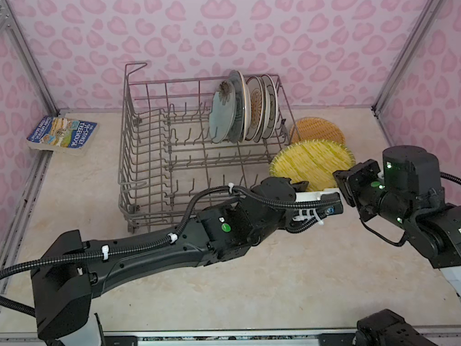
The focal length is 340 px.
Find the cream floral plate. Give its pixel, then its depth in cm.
(268, 83), 97.8 cm
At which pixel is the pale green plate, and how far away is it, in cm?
(222, 107), 107.9 cm
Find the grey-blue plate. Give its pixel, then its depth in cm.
(237, 76), 95.7 cm
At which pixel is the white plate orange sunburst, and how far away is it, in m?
(258, 103), 0.966 m
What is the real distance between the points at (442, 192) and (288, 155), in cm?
34.4
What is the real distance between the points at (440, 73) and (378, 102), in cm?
27.0
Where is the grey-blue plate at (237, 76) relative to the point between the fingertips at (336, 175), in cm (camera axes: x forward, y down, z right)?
25.6, -24.9, -17.6
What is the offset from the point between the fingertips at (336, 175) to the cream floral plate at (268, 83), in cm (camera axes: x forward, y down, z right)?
27.6, -23.3, -8.5
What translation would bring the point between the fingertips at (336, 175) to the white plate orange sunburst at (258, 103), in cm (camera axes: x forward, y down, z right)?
26.4, -17.4, -11.5
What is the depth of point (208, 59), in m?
1.104
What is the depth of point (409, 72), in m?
1.101
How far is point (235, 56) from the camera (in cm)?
109.9
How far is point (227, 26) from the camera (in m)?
1.024
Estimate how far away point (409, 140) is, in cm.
111.3
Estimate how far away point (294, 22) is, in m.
1.017
